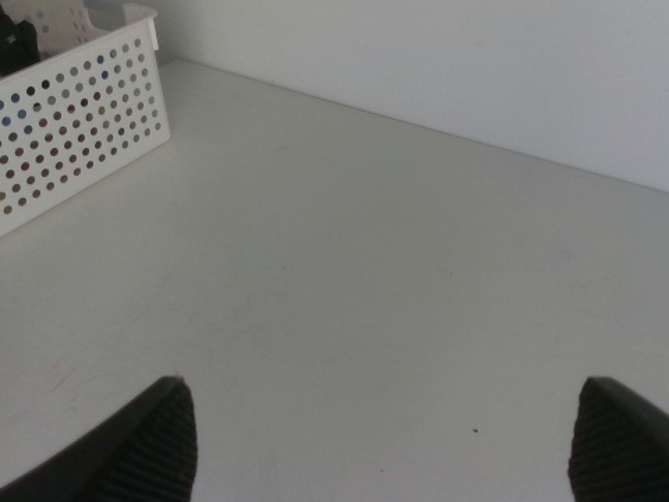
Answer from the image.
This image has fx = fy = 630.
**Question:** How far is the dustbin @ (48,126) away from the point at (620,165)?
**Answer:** 56.1 centimetres

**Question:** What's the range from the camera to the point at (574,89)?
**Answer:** 60.7 centimetres

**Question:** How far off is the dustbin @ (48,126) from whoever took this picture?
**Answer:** 61.3 centimetres

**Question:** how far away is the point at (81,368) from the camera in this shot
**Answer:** 49.1 centimetres

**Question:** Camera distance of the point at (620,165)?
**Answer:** 62.6 centimetres

